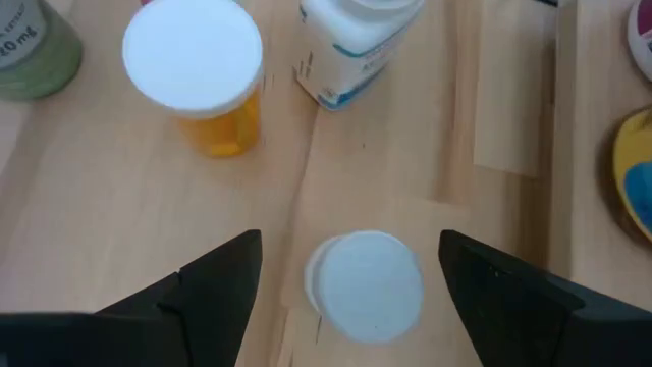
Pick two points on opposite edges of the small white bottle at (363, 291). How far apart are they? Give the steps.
Real span ≈ 3.3 cm
Edges: (363, 230), (363, 343)
Span in the image = 343 - 230 = 113 px
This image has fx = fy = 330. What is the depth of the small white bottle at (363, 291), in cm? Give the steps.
Distance = focal length · real span / span in the image = 330 · 3.3 / 113 = 9.6 cm
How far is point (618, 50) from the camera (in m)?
0.162
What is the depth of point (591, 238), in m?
0.139
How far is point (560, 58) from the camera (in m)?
0.168
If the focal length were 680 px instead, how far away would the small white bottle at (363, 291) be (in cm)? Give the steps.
Distance = focal length · real span / span in the image = 680 · 3.3 / 113 = 19.9 cm
